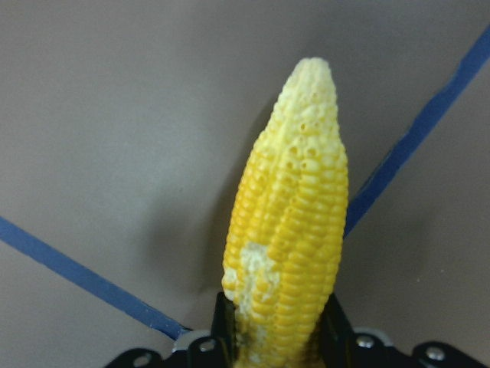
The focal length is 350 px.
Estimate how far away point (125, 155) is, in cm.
15.7
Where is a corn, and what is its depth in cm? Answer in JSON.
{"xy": [281, 258], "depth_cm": 12.4}
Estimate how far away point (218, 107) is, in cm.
15.6
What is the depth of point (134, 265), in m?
0.169
